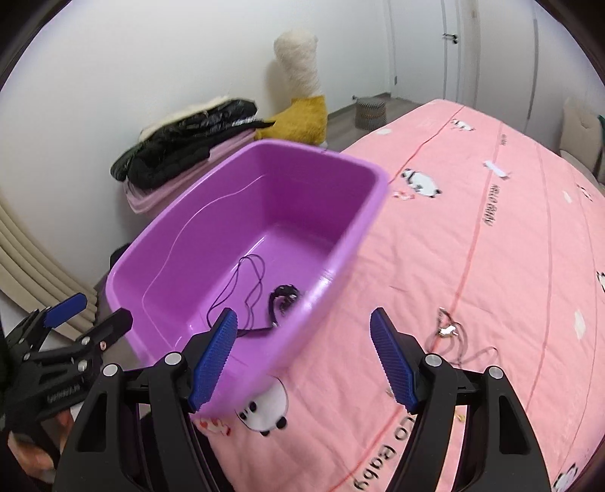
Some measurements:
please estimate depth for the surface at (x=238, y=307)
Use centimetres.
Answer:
About 39.4 cm.
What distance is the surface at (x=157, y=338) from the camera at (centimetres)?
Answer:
About 23.7 cm.
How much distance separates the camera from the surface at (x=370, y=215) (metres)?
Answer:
About 0.241 m.
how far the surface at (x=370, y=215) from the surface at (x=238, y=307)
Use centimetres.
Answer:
About 27.6 cm.
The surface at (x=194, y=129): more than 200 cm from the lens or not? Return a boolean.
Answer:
False
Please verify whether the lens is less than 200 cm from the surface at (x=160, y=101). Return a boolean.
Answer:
True
